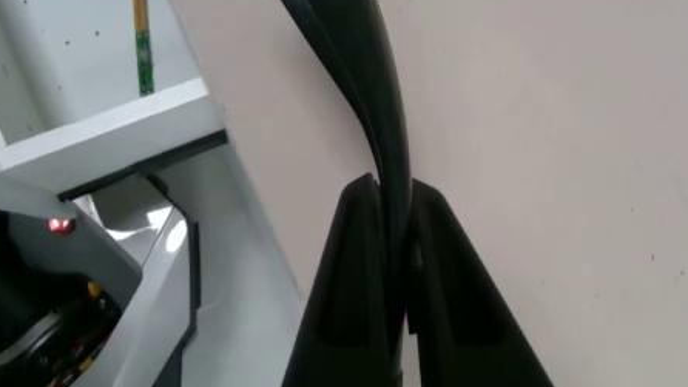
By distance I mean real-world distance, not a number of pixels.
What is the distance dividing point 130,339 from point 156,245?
4.94 inches

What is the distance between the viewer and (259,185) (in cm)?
16.9

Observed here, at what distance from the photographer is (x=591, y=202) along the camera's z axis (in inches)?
7.50

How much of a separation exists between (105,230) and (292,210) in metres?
0.583

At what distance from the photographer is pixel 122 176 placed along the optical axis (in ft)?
1.870

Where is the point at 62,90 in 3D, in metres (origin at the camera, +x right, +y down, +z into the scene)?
(-0.309, -0.113, 0.560)

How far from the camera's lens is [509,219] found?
0.601 feet

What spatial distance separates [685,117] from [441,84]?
0.107 metres

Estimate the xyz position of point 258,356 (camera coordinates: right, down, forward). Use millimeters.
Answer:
(-148, 284, 865)

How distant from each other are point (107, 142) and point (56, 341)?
40.4 cm

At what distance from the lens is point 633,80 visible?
0.200 metres

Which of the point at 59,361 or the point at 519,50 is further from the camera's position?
the point at 59,361

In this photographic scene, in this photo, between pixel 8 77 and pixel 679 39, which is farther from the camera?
pixel 8 77

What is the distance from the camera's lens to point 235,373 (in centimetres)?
86.3

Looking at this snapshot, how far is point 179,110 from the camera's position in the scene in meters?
0.444

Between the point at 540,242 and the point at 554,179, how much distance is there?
25 millimetres

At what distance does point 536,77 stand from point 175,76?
471mm

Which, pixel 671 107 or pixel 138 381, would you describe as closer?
pixel 671 107

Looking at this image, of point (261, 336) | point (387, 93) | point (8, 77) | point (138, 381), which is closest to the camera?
point (387, 93)

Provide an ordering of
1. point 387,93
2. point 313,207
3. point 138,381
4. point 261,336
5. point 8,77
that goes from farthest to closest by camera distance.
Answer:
point 261,336, point 138,381, point 8,77, point 313,207, point 387,93

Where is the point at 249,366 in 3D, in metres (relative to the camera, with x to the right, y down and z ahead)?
(-0.164, 0.300, 0.864)

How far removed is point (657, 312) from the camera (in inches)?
7.51

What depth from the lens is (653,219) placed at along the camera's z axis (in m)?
0.195
